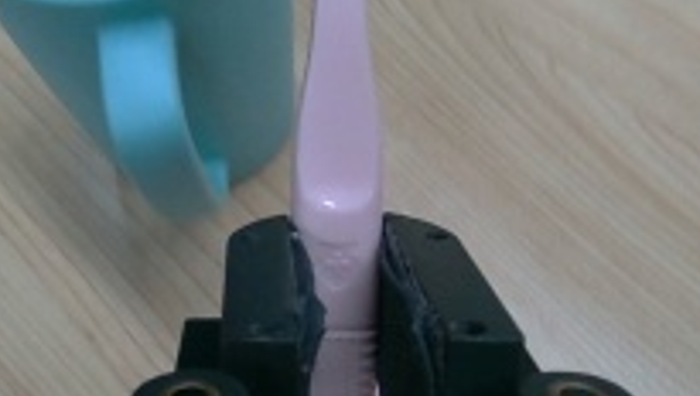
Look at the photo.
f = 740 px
pixel <670, 151> camera range:
247 mm.
range to pixel <285, 336>:
74 mm.
measured depth of pixel <288, 295>:
81 mm.
